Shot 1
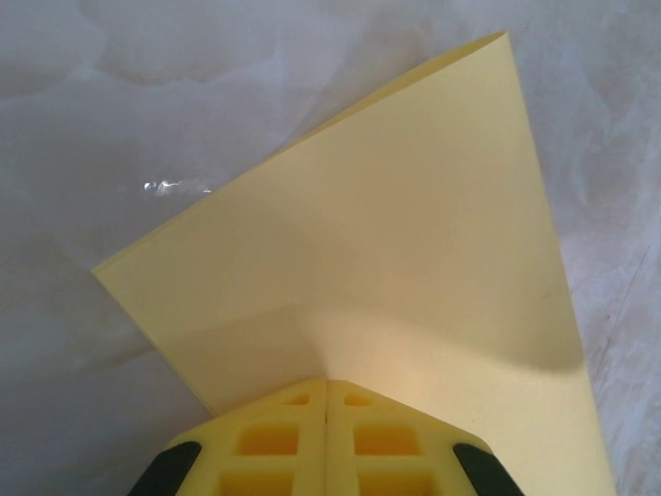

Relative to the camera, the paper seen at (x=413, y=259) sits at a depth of 0.097 metres.
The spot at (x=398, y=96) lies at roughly 0.085 metres from the camera.
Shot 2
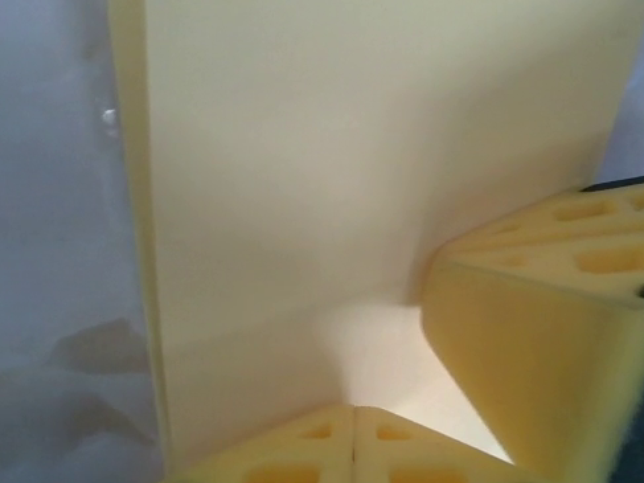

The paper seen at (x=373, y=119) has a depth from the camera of 0.083 metres.
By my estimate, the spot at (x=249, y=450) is 0.074 metres from the camera.
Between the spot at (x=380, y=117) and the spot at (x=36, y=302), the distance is 0.055 metres.
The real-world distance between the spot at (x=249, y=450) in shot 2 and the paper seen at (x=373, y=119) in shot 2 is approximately 0.053 metres.
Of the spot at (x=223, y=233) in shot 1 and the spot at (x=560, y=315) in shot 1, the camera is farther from the spot at (x=560, y=315) in shot 1.
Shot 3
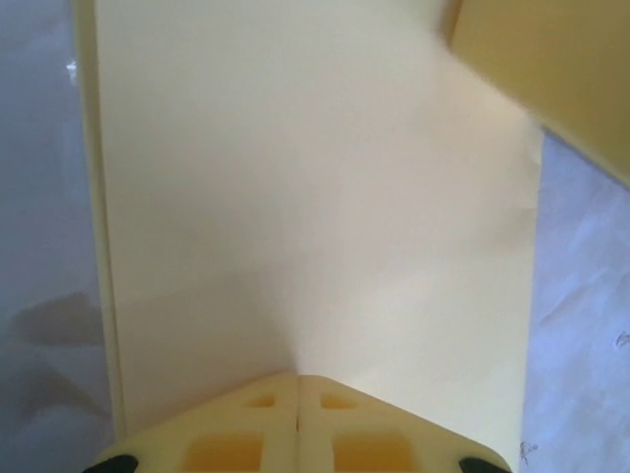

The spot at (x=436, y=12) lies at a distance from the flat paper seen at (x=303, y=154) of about 0.035 metres.
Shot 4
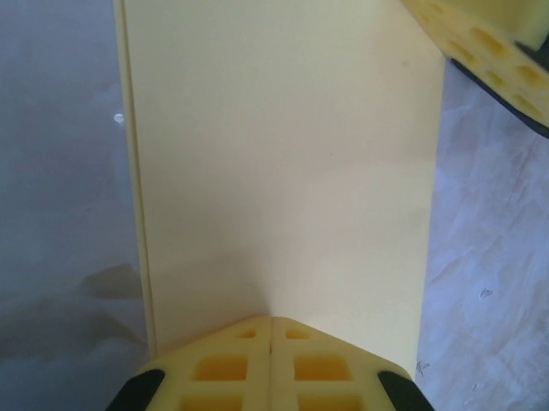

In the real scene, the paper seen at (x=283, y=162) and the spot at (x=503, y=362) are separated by 0.232 metres, point to point.
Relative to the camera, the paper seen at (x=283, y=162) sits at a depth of 0.083 metres.
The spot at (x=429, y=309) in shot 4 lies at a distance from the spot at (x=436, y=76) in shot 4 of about 0.094 metres.
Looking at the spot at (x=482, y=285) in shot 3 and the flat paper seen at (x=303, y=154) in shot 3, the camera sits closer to the flat paper seen at (x=303, y=154) in shot 3.
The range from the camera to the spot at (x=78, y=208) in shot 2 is 0.064 metres.
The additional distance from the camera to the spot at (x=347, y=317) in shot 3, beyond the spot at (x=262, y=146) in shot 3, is 0.022 metres.
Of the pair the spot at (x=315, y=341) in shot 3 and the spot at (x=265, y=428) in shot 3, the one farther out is the spot at (x=315, y=341) in shot 3.
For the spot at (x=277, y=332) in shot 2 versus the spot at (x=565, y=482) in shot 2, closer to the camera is the spot at (x=565, y=482) in shot 2.
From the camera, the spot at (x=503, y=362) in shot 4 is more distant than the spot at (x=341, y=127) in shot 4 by 0.132 metres.
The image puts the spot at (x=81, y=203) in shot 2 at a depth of 0.064 metres.
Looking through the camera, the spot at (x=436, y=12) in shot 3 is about 0.088 metres away.
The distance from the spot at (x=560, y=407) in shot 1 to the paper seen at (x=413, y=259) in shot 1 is 0.123 metres.
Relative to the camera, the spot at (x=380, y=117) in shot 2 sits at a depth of 0.084 metres.
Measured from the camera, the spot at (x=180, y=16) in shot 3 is 0.064 metres away.
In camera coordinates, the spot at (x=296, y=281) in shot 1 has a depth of 0.081 metres.
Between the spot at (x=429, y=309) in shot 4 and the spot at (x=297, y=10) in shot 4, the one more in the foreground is the spot at (x=297, y=10) in shot 4.
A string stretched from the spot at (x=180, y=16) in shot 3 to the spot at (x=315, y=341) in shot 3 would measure 0.059 metres.
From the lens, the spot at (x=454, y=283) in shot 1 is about 0.107 metres away.
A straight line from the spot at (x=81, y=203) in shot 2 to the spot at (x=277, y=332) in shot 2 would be 0.035 metres long.
